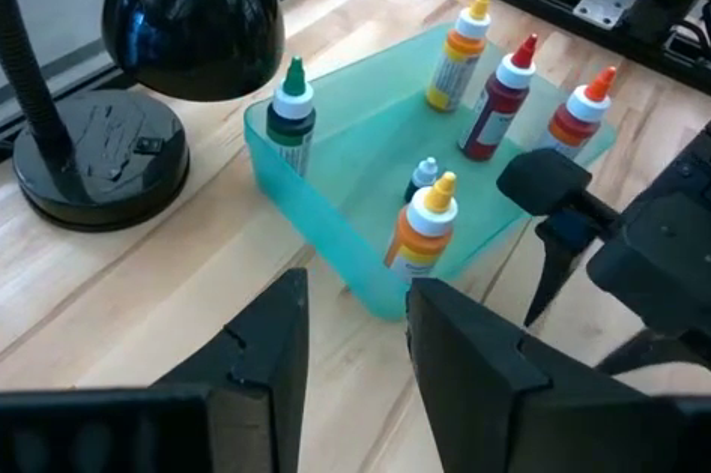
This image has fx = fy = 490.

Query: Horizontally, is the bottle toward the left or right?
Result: Right
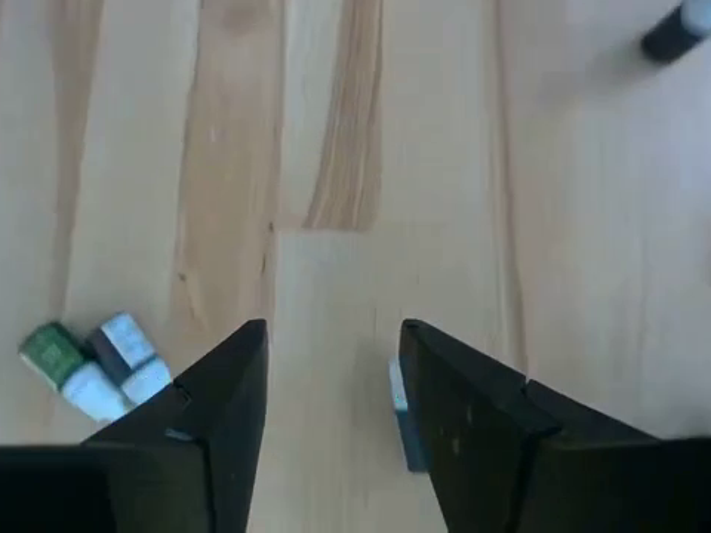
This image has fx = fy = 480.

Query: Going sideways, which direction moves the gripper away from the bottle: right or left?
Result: Right
